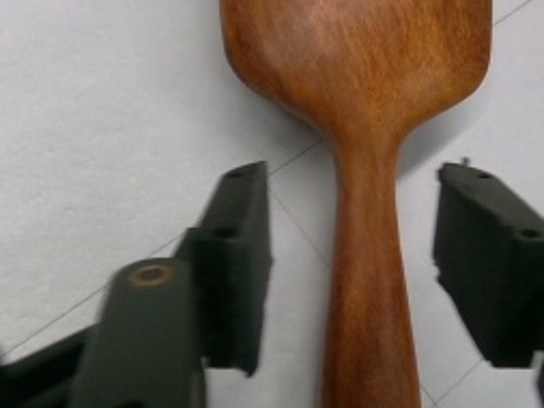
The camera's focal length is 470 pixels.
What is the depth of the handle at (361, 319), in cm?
12.5
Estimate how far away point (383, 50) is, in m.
0.129
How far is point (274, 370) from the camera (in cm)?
14.4
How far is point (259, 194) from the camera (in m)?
0.100
